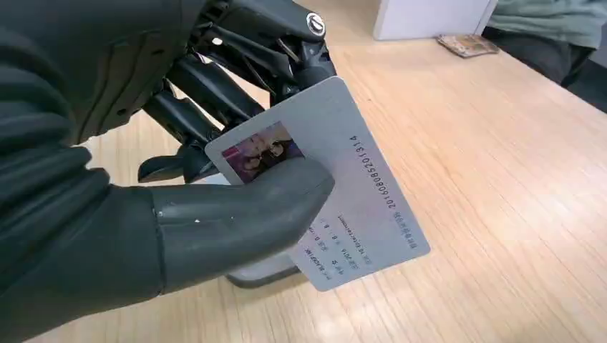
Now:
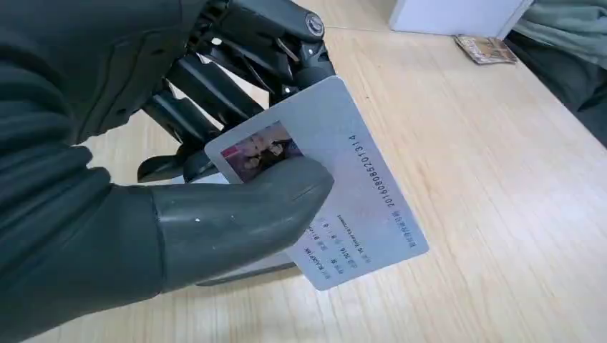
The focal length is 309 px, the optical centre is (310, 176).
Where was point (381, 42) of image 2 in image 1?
[370, 51]
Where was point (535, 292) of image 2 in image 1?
[574, 250]
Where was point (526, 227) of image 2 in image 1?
[548, 192]
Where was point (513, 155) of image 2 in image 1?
[518, 130]
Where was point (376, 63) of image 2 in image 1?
[370, 69]
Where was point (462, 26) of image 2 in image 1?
[441, 27]
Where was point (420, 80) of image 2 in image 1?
[414, 78]
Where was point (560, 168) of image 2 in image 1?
[565, 135]
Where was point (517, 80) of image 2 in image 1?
[503, 67]
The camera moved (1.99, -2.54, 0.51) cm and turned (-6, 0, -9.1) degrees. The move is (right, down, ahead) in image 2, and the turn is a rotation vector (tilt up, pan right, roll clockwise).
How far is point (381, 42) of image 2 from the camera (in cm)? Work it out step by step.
In image 1: (370, 51)
Lens distortion: small
Without the rotation = (370, 51) rotated by (6, 0, 9.1) degrees = (395, 24)
Disparity in y = 24 - 42 = -18 px
Pixels from centre = 24 - 176 = -152 px
Depth = (focal length × move down - pixels from centre × move ahead) / disparity = (309 × (-2.54) - (-152) × 0.51) / (-18) = (-784.86 - (-77.52)) / (-18) = -707.34 / (-18) = 39.3 cm
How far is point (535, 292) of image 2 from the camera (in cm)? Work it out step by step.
In image 1: (574, 250)
Lens distortion: small
Without the rotation = (574, 250) rotated by (6, 0, 9.1) degrees = (555, 256)
Disparity in y = 256 - 292 = -36 px
Pixels from centre = 256 - 176 = 80 px
Depth = (focal length × move down - pixels from centre × move ahead) / disparity = (309 × (-2.54) - 80 × 0.51) / (-36) = (-784.86 - 40.8) / (-36) = -825.66 / (-36) = 22.9 cm
